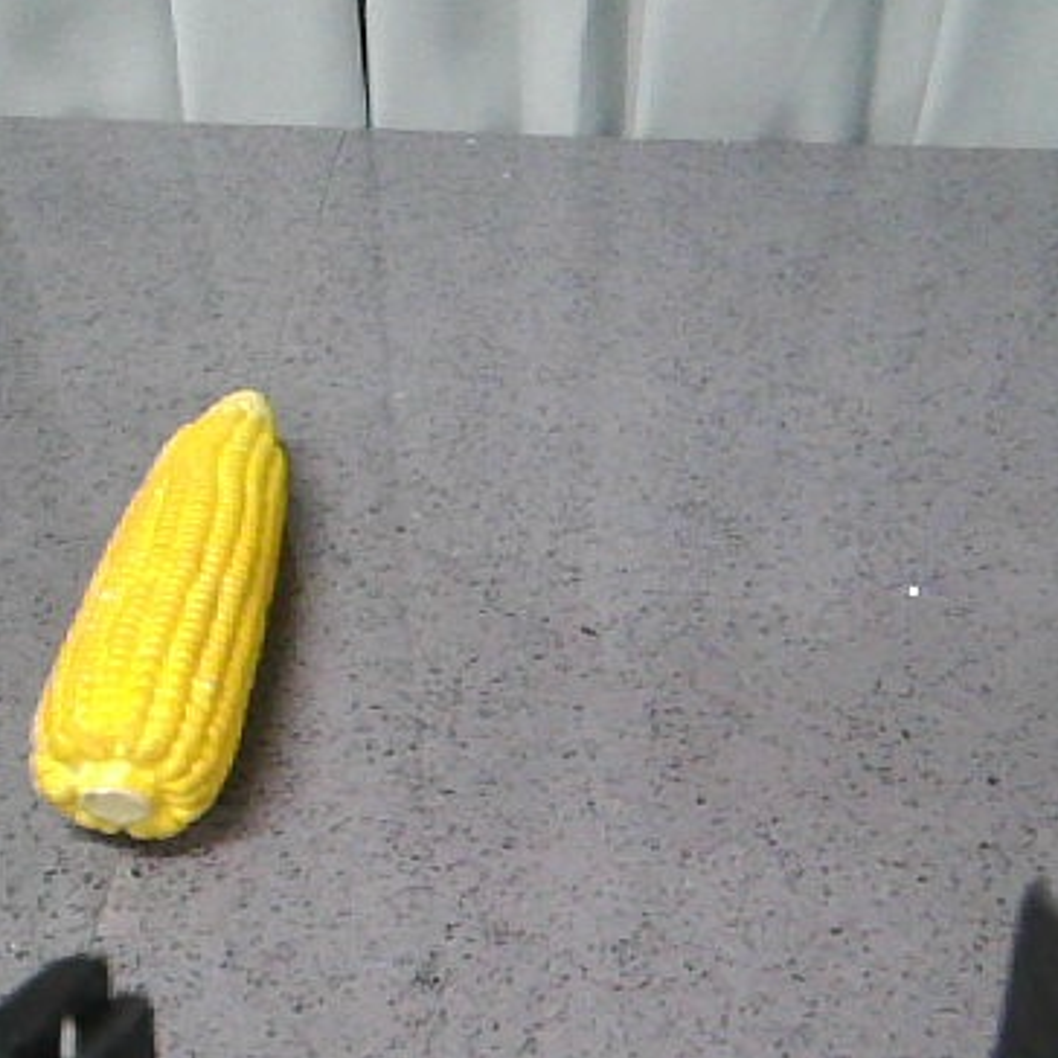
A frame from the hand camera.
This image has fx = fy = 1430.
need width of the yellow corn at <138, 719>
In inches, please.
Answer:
Around 1.9 in, I'd say.
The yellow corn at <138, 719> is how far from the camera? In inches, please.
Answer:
About 14.0 in.
